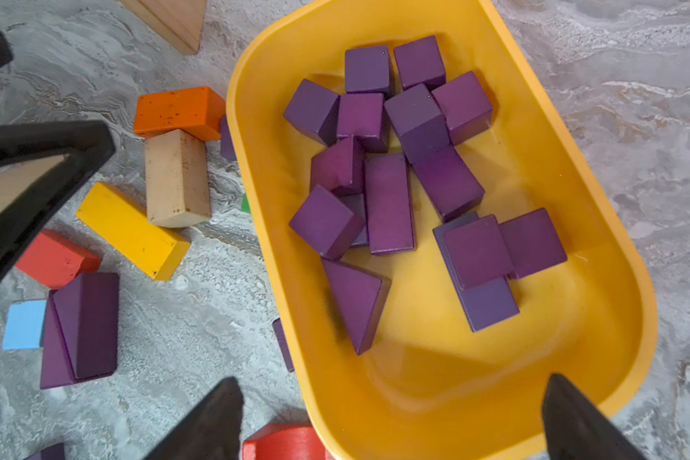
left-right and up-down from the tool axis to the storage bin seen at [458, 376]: 4.1 cm right and 10.7 cm down
